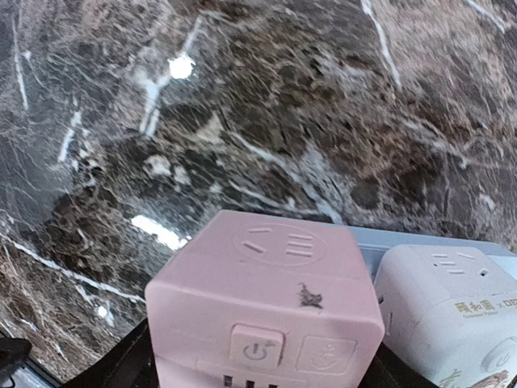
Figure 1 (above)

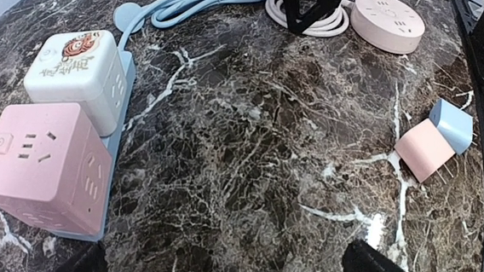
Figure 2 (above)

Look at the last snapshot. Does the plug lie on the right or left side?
left
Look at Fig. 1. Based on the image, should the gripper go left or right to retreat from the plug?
left
